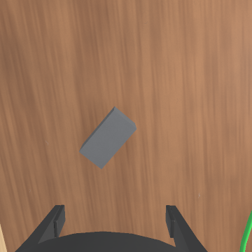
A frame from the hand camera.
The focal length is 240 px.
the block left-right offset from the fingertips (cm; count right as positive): -0.7
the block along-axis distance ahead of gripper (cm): 4.3
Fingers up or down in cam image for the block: up
